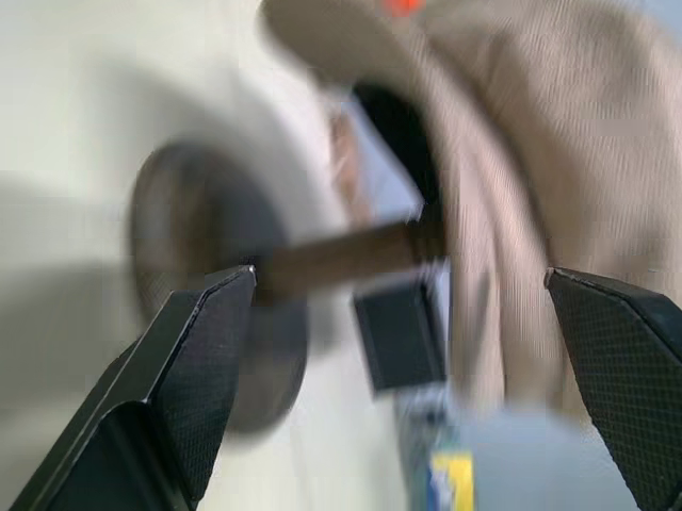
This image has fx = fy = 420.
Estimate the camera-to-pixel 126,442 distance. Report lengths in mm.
56
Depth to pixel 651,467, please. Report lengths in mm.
68
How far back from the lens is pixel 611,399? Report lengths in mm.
78
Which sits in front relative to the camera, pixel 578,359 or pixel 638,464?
pixel 638,464
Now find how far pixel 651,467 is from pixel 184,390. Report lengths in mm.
76
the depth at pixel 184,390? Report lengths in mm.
64
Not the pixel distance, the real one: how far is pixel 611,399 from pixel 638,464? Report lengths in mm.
11
